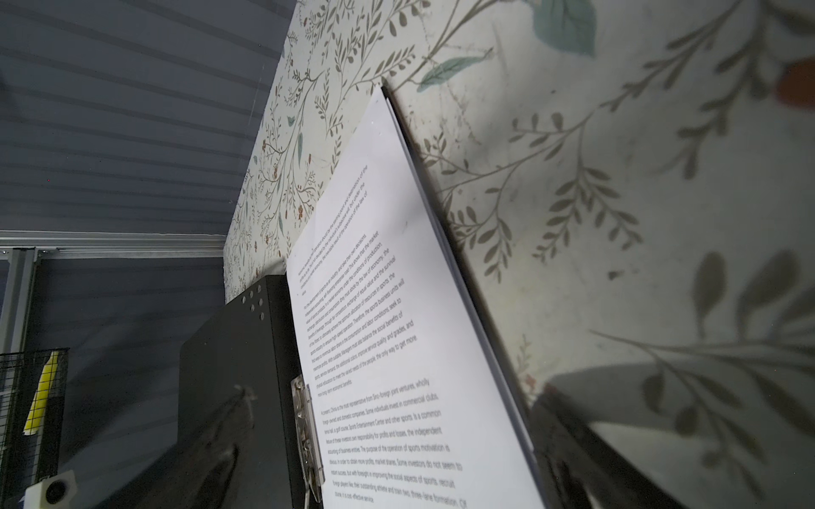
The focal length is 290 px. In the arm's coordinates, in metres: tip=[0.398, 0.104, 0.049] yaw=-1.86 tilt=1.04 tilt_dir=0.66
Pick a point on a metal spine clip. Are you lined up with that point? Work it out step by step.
Metal spine clip: pixel (301, 395)
Spot straight below the gripper: (466, 382)
Offset right in the image: about -0.193 m
Offset up in the image: about -0.067 m
Image right, in the arm's axes = (cos(yaw), sin(yaw)) = (cos(-1.86), sin(-1.86)) = (-0.285, -0.958)
Image up, in the arm's axes = (-sin(yaw), cos(yaw)) = (0.958, -0.285)
Move = offset right * image right + offset up * image up = -0.193 * (-0.285, -0.958) + (-0.067) * (0.958, -0.285) = (-0.009, 0.204) m
New position = tip + move = (0.398, 0.104) + (-0.009, 0.204) = (0.389, 0.308) m
Distance to move = sqrt((-0.009)^2 + 0.204^2) = 0.204 m
Lined up (within 0.02 m)? 0.204 >= 0.02, so no
